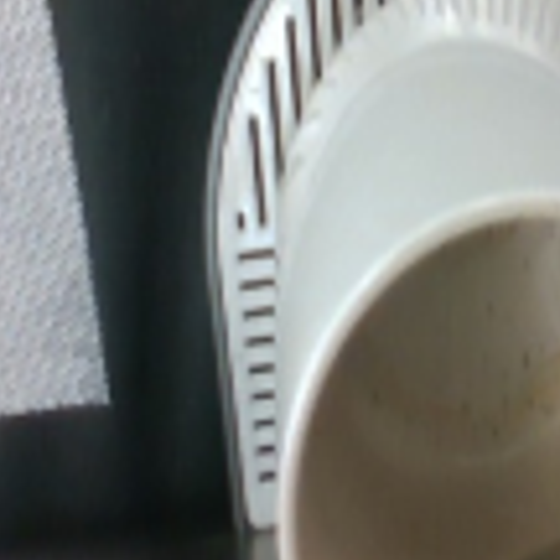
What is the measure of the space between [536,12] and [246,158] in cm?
7.8

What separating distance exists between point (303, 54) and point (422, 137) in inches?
2.36

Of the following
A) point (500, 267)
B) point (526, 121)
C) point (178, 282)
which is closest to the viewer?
point (526, 121)

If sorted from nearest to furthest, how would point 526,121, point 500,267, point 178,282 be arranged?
point 526,121, point 500,267, point 178,282

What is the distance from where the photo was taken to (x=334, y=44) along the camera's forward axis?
0.311 meters

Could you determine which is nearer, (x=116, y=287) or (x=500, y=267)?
(x=500, y=267)

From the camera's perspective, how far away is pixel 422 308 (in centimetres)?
33.4

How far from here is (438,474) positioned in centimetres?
33.2

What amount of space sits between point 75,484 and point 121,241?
2.13 inches

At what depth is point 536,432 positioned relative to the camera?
33.2 cm

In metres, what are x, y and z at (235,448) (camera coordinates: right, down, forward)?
(-0.012, 0.031, 0.356)

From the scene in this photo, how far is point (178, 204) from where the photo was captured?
355 mm

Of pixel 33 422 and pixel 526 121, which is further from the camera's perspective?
pixel 33 422

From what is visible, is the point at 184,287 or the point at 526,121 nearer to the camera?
the point at 526,121

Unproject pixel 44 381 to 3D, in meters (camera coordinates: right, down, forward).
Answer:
(-0.067, 0.019, 0.373)

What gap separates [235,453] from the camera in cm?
35.7

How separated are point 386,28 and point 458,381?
0.232 feet

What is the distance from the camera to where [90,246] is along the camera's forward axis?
1.181ft

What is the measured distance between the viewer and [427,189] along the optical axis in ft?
0.798

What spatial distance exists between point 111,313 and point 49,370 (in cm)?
2.2

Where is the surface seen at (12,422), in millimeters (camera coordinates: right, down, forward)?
(-76, 27, 377)

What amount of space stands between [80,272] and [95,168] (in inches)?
0.85

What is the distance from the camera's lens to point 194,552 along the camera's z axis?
0.361 meters
